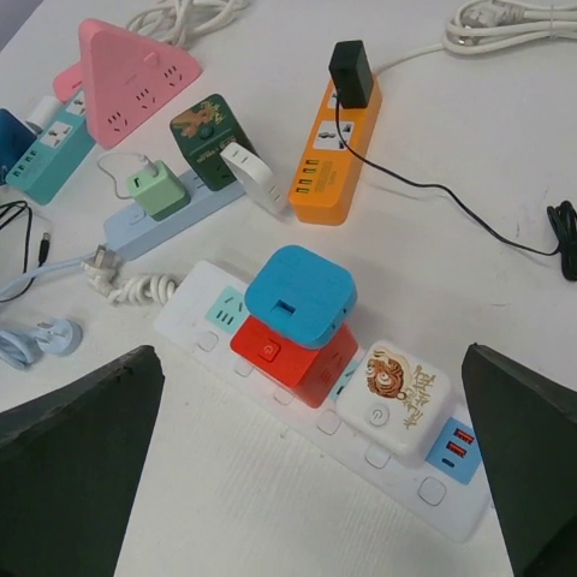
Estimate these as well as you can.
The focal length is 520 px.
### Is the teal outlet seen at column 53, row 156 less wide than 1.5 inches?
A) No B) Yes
A

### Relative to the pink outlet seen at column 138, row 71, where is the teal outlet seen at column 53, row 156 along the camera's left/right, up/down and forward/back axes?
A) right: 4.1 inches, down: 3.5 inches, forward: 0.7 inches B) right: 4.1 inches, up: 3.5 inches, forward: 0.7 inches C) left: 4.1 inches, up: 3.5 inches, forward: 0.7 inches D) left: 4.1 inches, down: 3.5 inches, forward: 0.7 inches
D

